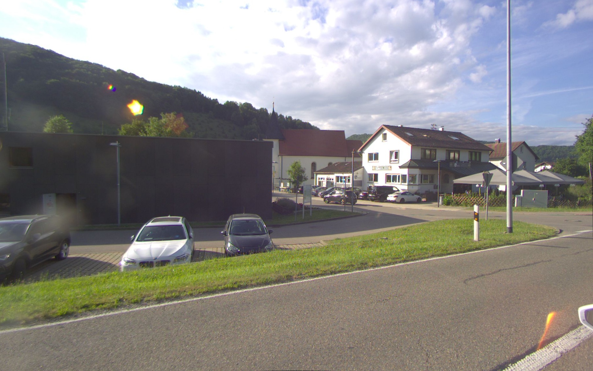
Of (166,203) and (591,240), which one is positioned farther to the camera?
(166,203)

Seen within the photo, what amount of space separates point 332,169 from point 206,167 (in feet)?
110

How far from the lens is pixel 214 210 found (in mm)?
21923

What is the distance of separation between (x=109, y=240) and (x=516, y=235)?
16.3m

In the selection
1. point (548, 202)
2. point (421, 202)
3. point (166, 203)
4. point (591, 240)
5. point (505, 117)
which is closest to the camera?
point (591, 240)

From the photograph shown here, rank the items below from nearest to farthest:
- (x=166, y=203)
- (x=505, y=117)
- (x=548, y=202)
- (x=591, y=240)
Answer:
1. (x=591, y=240)
2. (x=505, y=117)
3. (x=166, y=203)
4. (x=548, y=202)

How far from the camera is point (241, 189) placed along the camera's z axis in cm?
2231

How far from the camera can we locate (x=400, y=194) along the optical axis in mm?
35954

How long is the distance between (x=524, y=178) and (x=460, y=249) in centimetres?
2991

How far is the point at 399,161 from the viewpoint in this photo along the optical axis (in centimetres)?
4126

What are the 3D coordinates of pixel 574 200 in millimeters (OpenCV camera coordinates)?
(24665, 1087, 27183)

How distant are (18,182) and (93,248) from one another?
11.2 meters

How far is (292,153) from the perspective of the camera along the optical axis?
70816 millimetres

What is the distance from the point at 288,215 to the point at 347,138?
5630 cm

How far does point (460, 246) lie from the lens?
7.83 m

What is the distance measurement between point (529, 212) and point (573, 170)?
33.8 meters

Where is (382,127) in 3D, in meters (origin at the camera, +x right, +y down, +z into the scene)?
(12.12, -8.40, 44.26)

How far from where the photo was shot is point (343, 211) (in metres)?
23.5

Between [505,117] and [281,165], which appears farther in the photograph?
[281,165]

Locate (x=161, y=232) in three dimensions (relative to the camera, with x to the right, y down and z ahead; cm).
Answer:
(-513, 161, 1134)

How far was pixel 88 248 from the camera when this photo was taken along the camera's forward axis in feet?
40.8

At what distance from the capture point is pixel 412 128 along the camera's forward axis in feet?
149

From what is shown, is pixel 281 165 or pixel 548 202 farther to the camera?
pixel 281 165
